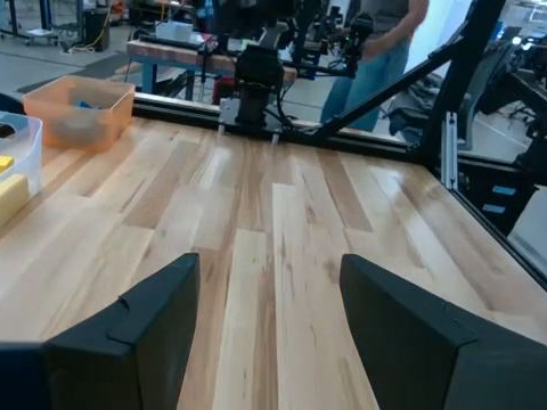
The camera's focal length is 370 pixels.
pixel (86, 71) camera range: 4222 millimeters.
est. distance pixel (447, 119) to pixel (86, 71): 4575 millimeters.
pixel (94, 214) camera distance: 393 millimeters.
